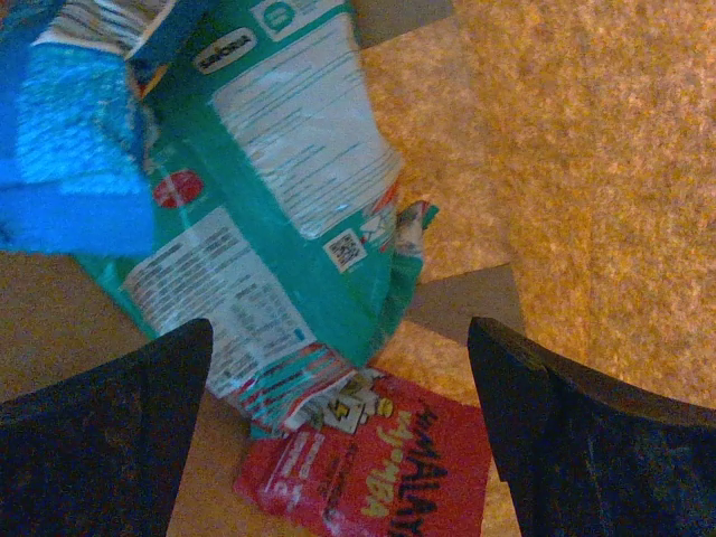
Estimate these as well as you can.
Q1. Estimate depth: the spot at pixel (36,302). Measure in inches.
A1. Roughly 5.1 in.

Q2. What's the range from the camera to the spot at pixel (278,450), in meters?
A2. Roughly 0.196 m.

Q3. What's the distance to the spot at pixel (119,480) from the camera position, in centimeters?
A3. Roughly 8.9 cm.

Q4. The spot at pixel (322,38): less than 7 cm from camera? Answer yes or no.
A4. No.

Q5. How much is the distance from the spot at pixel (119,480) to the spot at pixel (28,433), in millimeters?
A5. Roughly 31 mm.

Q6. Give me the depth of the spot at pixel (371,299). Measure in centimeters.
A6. Roughly 15.8 cm.

